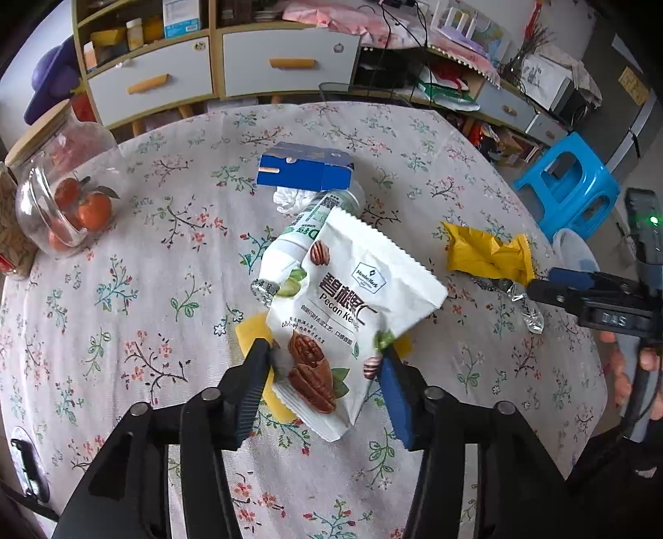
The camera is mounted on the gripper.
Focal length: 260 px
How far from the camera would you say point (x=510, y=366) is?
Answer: 16.8 cm.
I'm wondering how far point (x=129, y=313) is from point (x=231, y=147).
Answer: 19.5 cm.
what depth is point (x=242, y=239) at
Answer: 18.6 cm.
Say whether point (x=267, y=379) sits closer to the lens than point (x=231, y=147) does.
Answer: Yes.
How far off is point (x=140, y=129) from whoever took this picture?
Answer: 55.0 cm.
